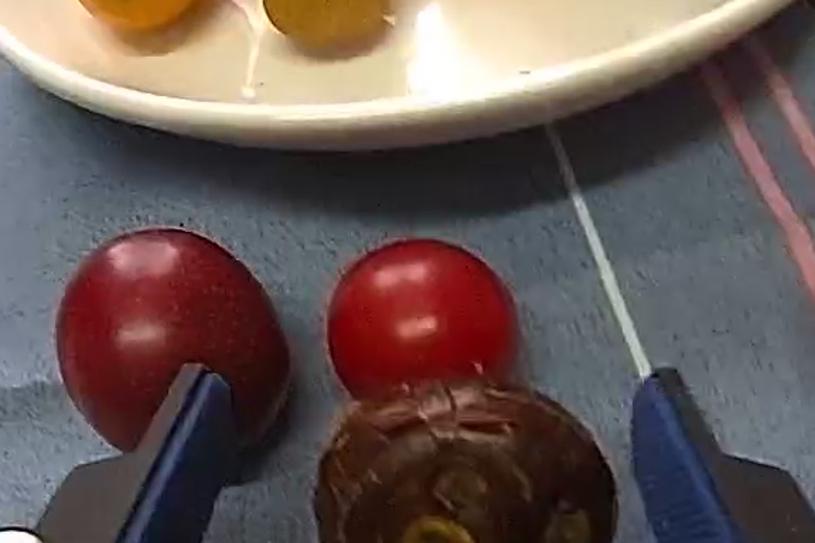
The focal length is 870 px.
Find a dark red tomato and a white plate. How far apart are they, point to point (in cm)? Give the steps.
Dark red tomato: pixel (420, 311), depth ≈ 13.0 cm
White plate: pixel (483, 50), depth ≈ 18.9 cm
Difference across the image ≈ 4.9 cm
Depth difference = 18.9 − 13.0 = 5.9 cm
Straight-line distance = √(difference across the image² + depth difference²) = √(4.9² + 5.9²) = 7.7 cm
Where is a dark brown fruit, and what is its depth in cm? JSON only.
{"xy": [467, 502], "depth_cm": 10.6}
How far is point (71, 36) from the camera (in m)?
0.20
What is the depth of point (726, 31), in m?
0.15
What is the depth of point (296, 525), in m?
0.13
